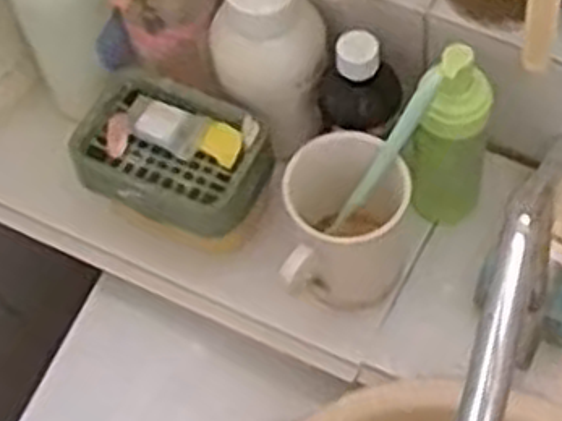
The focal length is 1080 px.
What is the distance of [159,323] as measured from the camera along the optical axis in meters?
0.773

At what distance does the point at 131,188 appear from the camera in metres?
0.704

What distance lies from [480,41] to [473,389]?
1.135 feet

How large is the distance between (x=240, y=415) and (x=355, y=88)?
0.790 feet

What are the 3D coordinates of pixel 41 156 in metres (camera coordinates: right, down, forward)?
(-0.185, -0.042, 0.851)

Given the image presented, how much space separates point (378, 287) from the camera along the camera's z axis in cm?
71.8

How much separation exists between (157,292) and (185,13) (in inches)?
7.78

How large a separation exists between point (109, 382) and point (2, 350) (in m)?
0.339

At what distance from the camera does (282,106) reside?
2.408ft

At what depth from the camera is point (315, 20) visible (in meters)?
0.699

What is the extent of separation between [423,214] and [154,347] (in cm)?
21.1

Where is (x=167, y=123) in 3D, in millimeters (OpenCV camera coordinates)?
(-75, -58, 728)

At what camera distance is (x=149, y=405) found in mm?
755

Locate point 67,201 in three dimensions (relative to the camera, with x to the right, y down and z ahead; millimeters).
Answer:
(-168, -7, 864)

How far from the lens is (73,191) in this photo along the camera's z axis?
0.864m

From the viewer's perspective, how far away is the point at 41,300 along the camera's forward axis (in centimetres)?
107.5

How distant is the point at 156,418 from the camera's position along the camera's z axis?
75.2 centimetres
